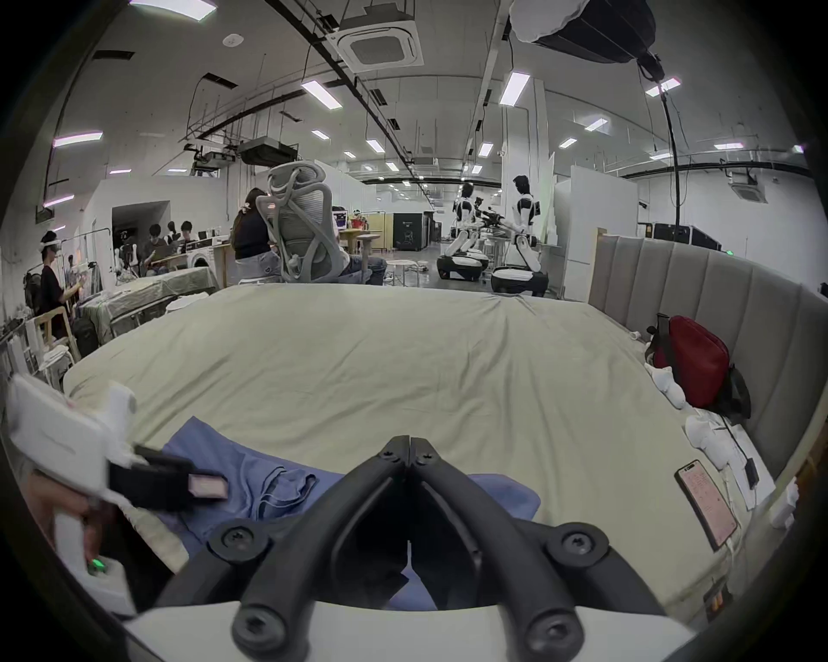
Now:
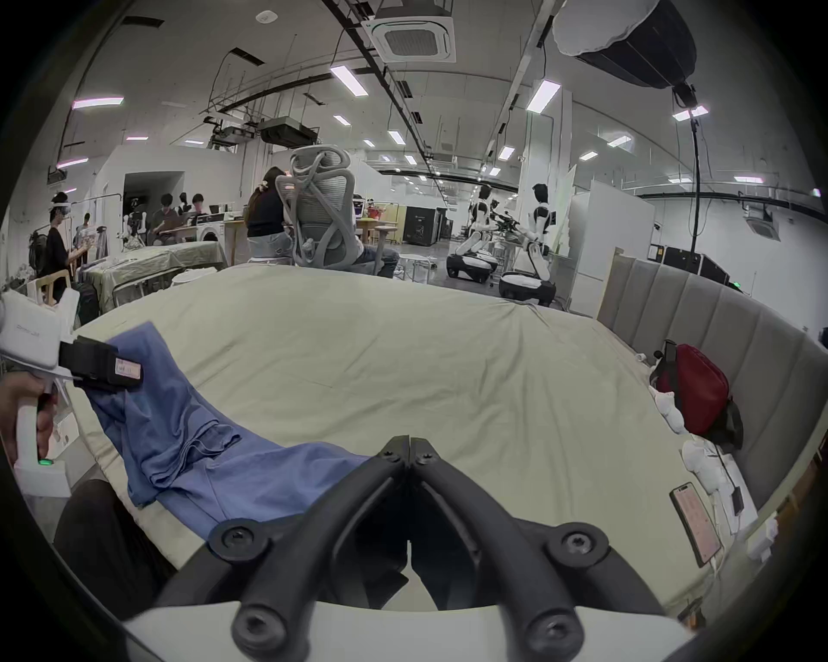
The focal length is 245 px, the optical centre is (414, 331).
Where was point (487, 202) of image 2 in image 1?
[470, 200]
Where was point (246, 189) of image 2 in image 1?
[232, 212]
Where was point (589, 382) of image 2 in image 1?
[579, 366]
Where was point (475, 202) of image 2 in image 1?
[458, 202]
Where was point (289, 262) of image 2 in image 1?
[278, 280]
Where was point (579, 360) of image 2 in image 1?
[568, 344]
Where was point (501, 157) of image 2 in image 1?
[481, 153]
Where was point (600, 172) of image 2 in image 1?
[582, 158]
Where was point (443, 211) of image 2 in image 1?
[430, 214]
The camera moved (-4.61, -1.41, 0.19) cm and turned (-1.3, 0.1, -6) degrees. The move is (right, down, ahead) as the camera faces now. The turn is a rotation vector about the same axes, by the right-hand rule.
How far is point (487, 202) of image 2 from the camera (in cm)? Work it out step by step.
In image 1: (470, 200)
Lens distortion: too large to triangulate
Depth by eye ≈ 333.9 cm
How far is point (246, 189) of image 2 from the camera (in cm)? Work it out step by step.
In image 1: (232, 212)
Lens distortion: too large to triangulate
Depth by eye ≈ 536.3 cm
